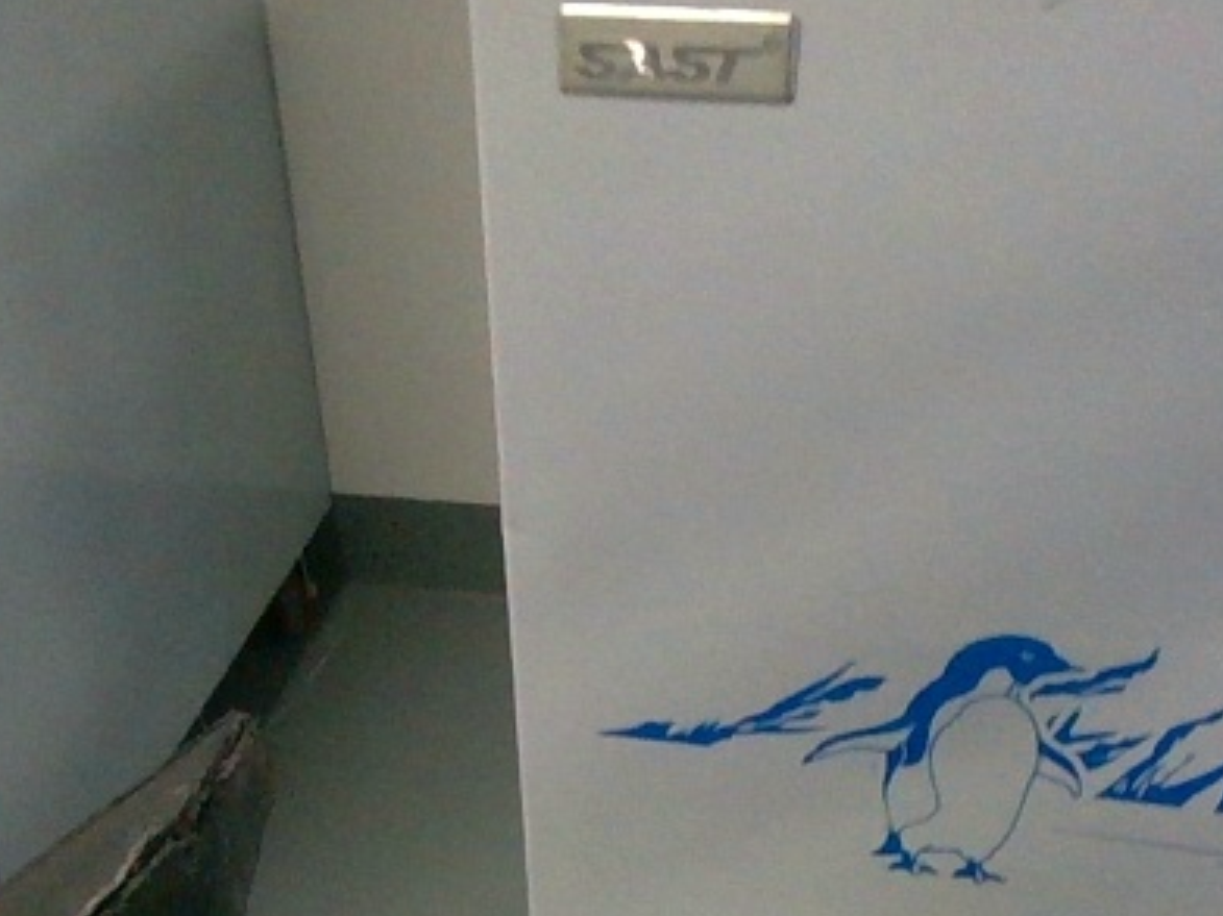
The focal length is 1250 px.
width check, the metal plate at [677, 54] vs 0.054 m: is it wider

nope

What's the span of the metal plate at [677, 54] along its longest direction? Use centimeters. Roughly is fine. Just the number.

7

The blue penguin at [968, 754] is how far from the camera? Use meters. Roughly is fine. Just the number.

0.48

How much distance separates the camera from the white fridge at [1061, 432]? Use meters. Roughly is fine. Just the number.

0.41

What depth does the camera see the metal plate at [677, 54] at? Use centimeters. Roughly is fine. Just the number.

36

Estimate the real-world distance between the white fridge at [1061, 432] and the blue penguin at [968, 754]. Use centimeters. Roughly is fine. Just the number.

14

